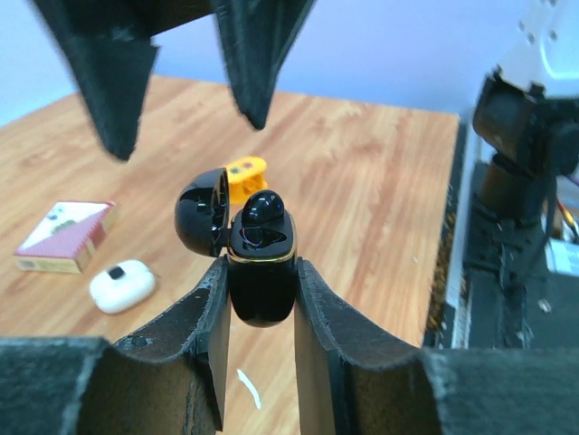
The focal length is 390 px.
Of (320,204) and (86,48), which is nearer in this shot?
(86,48)

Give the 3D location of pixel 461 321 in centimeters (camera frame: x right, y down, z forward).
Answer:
(14.3, 8.6, 33.1)

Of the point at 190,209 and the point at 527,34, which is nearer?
the point at 190,209

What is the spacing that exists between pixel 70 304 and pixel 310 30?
0.59 m

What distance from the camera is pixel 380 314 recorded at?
33.6 centimetres

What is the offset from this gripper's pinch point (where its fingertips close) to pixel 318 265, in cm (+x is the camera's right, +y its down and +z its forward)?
(3.7, 2.7, 23.3)

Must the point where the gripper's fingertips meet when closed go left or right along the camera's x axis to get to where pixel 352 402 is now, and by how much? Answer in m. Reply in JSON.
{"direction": "right", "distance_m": 0.018}

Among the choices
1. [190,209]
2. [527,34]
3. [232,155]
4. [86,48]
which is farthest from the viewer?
[232,155]

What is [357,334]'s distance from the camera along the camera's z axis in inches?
3.25

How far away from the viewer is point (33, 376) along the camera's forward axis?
0.03 metres

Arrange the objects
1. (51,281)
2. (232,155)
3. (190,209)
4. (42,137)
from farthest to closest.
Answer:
(42,137) > (232,155) > (51,281) > (190,209)

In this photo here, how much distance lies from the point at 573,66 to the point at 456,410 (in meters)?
0.37

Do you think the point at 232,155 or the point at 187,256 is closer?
the point at 187,256

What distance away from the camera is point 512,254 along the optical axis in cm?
38.0

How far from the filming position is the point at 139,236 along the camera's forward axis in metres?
0.41

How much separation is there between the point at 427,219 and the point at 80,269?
1.192 feet

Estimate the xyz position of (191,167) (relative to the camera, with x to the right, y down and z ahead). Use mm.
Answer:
(-134, -68, 525)

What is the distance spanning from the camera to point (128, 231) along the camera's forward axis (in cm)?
41.9

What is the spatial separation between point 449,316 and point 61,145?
0.57 metres

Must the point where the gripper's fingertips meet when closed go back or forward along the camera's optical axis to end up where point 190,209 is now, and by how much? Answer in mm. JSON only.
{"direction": "back", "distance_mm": 33}

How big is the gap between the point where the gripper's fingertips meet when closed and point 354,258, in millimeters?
251

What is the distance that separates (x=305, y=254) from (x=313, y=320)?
11.86 inches

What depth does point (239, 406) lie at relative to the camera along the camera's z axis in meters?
0.27

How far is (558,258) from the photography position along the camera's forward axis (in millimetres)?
386

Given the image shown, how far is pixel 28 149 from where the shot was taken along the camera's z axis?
1.853 feet

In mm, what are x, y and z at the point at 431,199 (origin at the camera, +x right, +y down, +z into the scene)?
(165, -21, 466)
